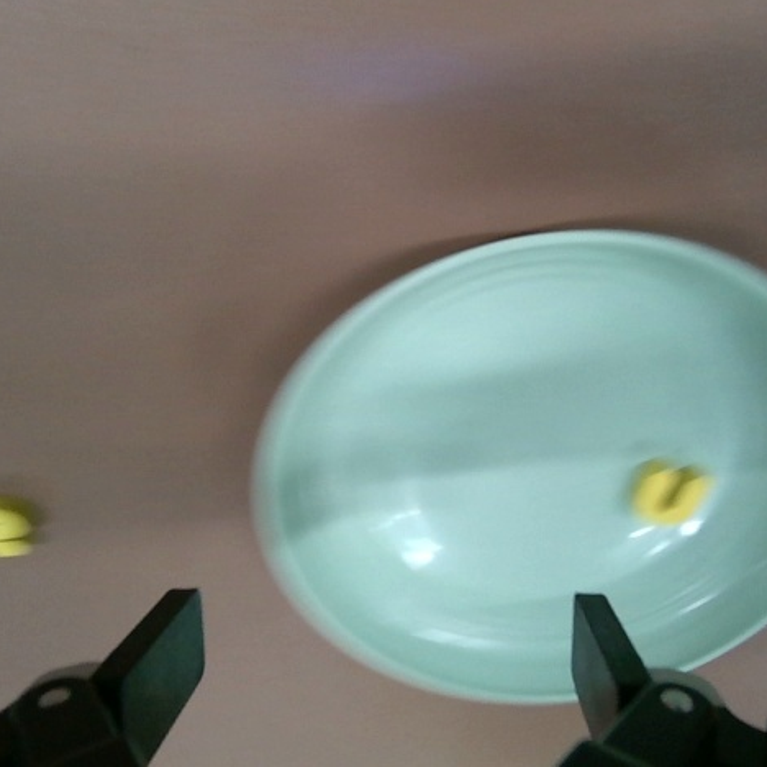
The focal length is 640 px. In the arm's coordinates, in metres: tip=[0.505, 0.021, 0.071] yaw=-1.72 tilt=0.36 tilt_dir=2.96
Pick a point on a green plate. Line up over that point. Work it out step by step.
Green plate: pixel (458, 443)
Spot straight below the gripper: (403, 455)
Offset right in the image ≈ 0.019 m
Offset up in the image ≈ 0.005 m
Image right, in the arm's axes = (cos(yaw), sin(yaw)) = (cos(-1.72), sin(-1.72)) = (-0.149, -0.989)
Image up, in the arm's axes = (-sin(yaw), cos(yaw)) = (0.989, -0.149)
Move = offset right × image right + offset up × image up = 0.019 × (-0.149, -0.989) + 0.005 × (0.989, -0.149) = (0.002, -0.020) m
Goal = tip + move = (0.505, 0.021) + (0.002, -0.020) = (0.507, 0.001) m
Distance to move = √(0.002² + (-0.020)²) = 0.02010 m
Already lined up (within 0.02 m)? 0.02010 ≥ 0.02, so no
